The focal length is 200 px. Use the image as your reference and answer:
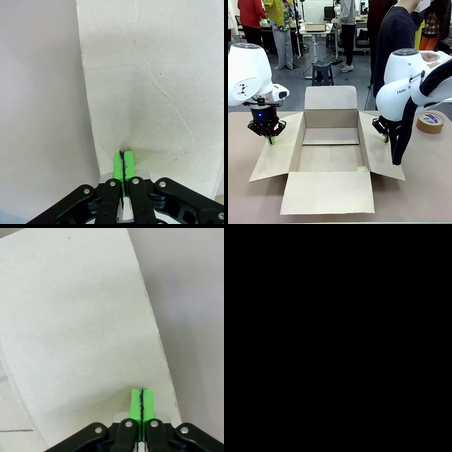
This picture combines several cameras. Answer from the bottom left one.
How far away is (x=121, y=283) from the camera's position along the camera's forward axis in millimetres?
135

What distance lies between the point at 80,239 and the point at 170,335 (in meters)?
0.137

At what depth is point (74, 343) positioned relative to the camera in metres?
0.135

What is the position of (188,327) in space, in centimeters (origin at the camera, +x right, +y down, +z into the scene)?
(8.4, -1.4, 20.7)

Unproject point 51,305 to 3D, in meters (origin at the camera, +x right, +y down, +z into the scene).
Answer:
(-0.042, -0.024, 0.133)

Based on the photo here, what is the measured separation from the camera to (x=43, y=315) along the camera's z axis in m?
0.133

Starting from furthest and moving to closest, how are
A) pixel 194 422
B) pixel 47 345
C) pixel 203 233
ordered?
pixel 194 422 > pixel 203 233 > pixel 47 345

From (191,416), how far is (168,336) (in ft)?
0.364

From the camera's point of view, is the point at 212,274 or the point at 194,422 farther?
the point at 194,422

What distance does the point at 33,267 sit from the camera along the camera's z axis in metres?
0.131

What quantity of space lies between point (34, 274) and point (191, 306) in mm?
160

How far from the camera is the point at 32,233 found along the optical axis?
0.416 feet

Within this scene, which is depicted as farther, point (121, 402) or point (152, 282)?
point (152, 282)

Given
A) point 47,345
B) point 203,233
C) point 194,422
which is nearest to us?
point 47,345

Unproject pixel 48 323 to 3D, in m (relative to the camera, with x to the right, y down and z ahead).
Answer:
(-0.044, -0.012, 0.132)

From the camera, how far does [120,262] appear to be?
136 millimetres

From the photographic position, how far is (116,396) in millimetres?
144

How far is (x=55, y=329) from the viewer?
0.132 meters

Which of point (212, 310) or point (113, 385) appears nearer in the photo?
point (113, 385)

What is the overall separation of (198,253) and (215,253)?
2.0 cm

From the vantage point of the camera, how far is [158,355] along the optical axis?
5.55 inches

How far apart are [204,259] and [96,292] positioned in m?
0.135

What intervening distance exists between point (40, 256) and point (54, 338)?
61 millimetres
